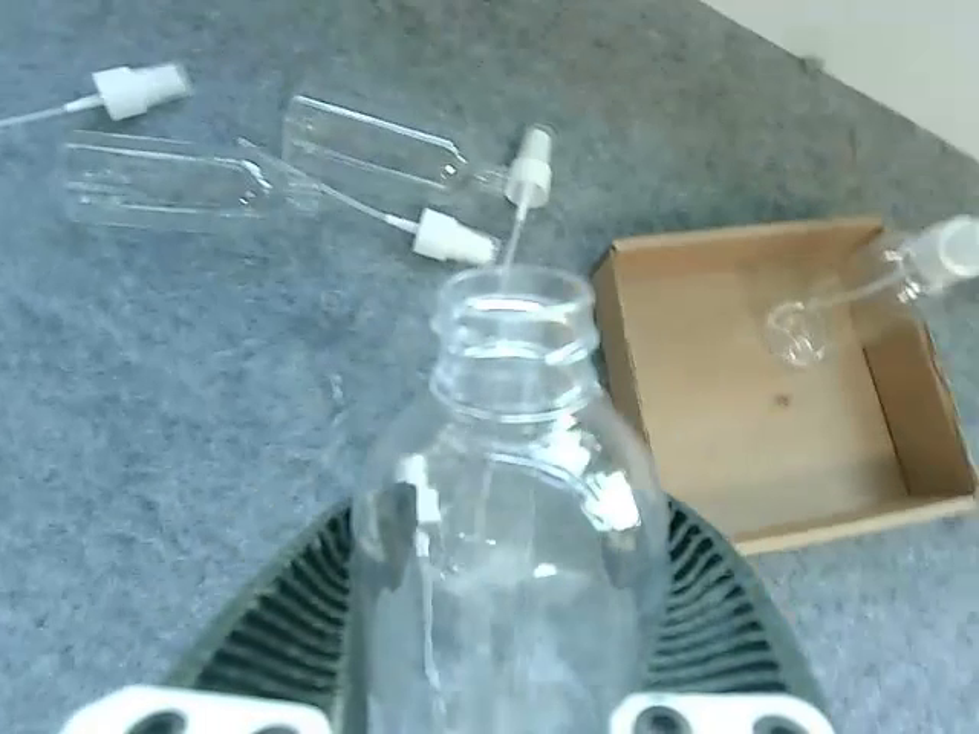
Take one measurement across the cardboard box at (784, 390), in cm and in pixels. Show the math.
Actual span ≈ 15.3 cm
Endpoints: (752, 227), (815, 542)
Apparent span = √((815 - 752)² + (542 - 227)²) = 321 px
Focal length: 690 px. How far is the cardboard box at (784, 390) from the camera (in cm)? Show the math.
Distance = focal length · actual span / apparent span = 690 · 15.3 / 321 = 32.9 cm
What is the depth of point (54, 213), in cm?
33.4
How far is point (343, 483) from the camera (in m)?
0.317
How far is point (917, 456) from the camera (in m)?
0.351
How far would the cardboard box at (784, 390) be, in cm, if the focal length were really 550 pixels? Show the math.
Distance = focal length · actual span / apparent span = 550 · 15.3 / 321 = 26.2 cm
